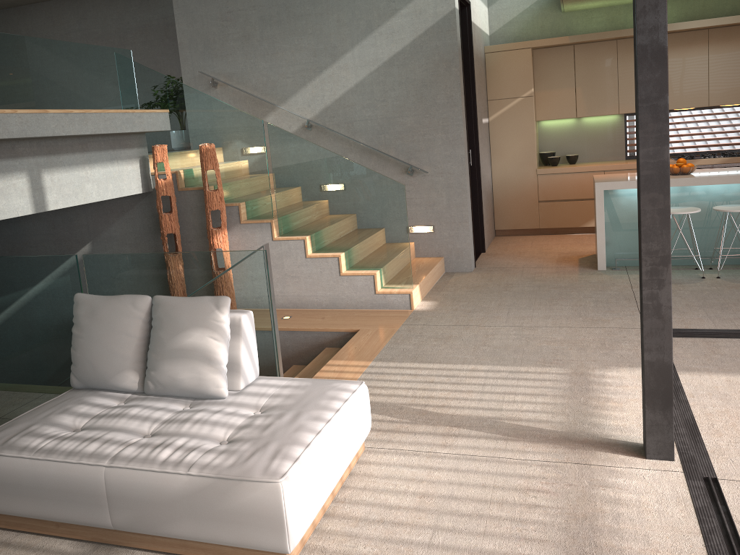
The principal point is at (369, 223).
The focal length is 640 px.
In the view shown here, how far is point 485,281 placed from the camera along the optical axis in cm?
647

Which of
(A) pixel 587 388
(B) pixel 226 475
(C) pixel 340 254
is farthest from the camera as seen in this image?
(C) pixel 340 254

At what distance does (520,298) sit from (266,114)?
11.7ft

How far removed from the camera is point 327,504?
9.11ft

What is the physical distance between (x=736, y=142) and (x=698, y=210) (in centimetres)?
327

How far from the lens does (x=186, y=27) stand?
7481mm

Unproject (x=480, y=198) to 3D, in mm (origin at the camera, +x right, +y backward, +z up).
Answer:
(1346, -7749, 310)

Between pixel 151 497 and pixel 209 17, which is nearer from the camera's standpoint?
pixel 151 497

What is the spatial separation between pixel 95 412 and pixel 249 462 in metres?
1.07

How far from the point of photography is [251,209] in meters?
6.12

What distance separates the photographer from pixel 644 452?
3010 mm

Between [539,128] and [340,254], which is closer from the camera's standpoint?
[340,254]

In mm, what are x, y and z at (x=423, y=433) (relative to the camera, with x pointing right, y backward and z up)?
(287, -3410, -1118)

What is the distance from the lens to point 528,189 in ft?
28.2

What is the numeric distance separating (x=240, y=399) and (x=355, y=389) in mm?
561

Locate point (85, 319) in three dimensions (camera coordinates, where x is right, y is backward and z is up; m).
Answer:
(-1.49, -3.35, -0.50)

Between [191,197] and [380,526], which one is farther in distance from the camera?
[191,197]

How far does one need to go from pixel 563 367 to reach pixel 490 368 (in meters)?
0.46

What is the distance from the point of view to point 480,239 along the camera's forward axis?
25.7ft

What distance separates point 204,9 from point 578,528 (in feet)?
21.9

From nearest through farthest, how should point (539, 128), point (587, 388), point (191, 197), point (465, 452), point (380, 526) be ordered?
1. point (380, 526)
2. point (465, 452)
3. point (587, 388)
4. point (191, 197)
5. point (539, 128)

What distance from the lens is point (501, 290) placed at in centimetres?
609

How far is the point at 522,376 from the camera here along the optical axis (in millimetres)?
4034
